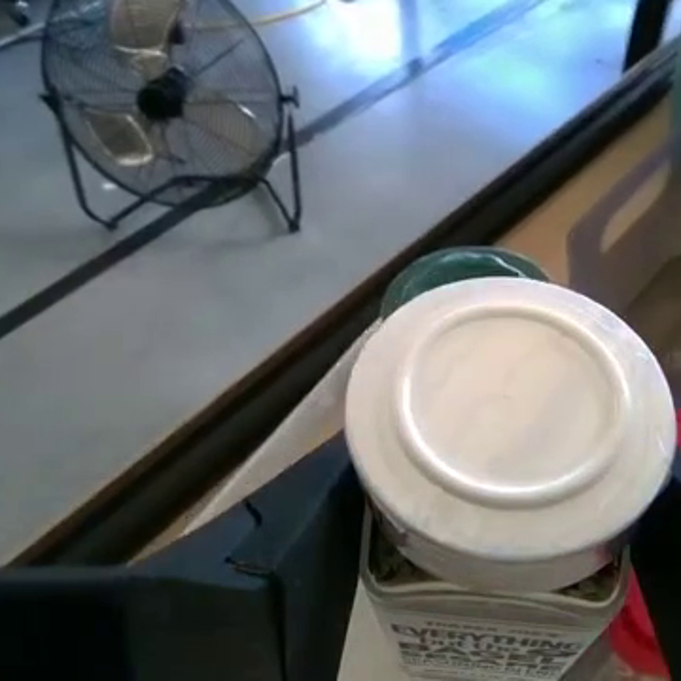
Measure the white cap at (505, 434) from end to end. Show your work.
Physical size ≈ 4.2 cm
Opposite edges: (347, 434), (674, 434)
Apparent size = 674 - 347 = 327 px
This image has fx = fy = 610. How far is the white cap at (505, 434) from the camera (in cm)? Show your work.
Distance = focal length × physical size / apparent size = 610 × 4.2 / 327 = 7.8 cm
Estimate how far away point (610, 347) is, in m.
0.086
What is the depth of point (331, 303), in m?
0.287
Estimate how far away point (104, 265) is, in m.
1.556
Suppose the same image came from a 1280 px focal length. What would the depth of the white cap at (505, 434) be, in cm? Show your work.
Distance = focal length × physical size / apparent size = 1280 × 4.2 / 327 = 16.4 cm
